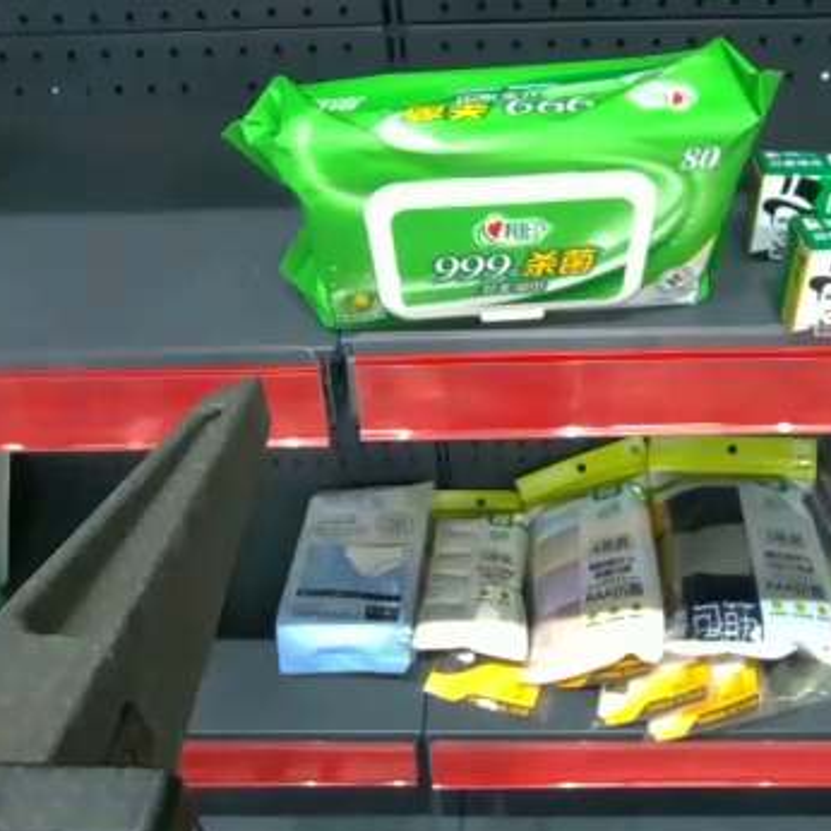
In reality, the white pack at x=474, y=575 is 9.0cm wide.
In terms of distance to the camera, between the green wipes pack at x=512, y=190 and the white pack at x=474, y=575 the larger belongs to the white pack.
